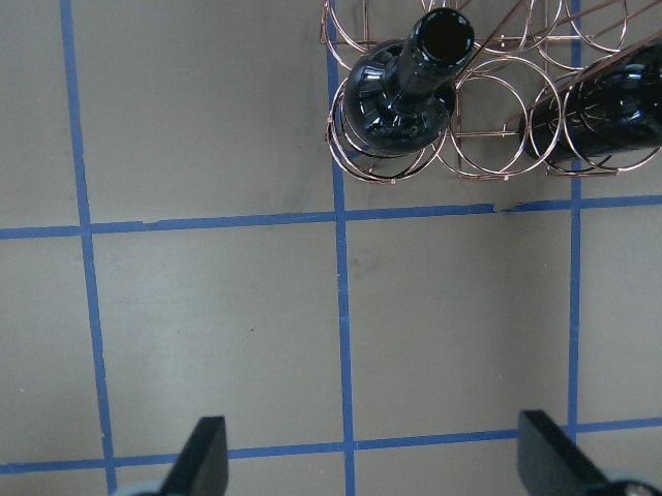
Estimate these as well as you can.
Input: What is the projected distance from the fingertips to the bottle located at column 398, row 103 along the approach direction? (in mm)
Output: 130 millimetres
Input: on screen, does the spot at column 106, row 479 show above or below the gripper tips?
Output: Below
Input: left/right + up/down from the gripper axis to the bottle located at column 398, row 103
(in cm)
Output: Right 2.6 centimetres, then up 13.1 centimetres
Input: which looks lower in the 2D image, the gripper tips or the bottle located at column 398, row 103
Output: The gripper tips
